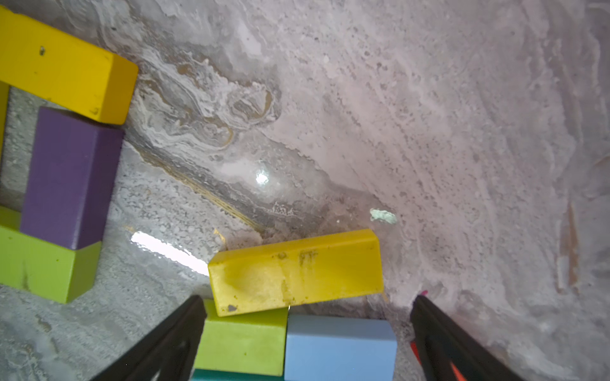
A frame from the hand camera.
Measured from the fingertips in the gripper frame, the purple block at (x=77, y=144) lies 10.8 centimetres to the left, 5.9 centimetres up and 3.4 centimetres forward.
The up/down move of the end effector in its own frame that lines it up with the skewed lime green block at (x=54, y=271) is 0.3 centimetres up.
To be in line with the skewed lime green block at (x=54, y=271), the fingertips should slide 12.8 centimetres to the left.
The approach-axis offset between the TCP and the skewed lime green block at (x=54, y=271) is 1.5 centimetres.
